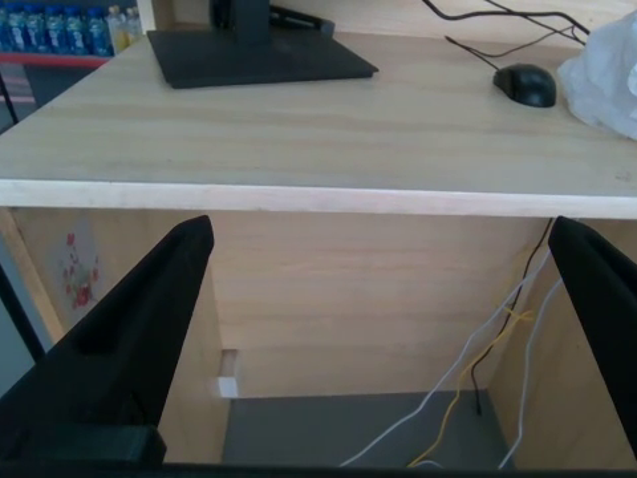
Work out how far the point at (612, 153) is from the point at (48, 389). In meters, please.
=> 0.430
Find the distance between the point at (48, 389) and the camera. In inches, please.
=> 2.9
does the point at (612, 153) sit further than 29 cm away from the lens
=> yes
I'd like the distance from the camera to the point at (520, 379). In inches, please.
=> 41.0
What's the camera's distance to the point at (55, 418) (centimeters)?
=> 6.9
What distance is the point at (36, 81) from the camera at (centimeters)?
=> 163.9
